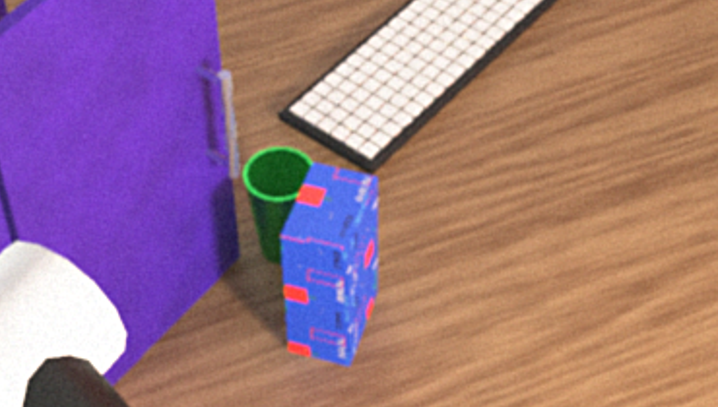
[request] Along the viewing direction, how far away is the surface at (113, 285), in feet? Roughly is fine.
[reply] 4 ft
[request] Along the viewing direction, how far away is the keyboard at (437, 43), in feet? Roughly is fine.
[reply] 6 ft
[request] Along the viewing direction, how far away is the cup at (274, 181), in feet? Roughly is fine.
[reply] 5 ft
[request] Along the viewing direction, how far away is the surface at (680, 280), in feet? Roughly is fine.
[reply] 5 ft
[request] Along the viewing direction, how far away is the surface at (555, 49), in feet? Roughly is fine.
[reply] 6 ft
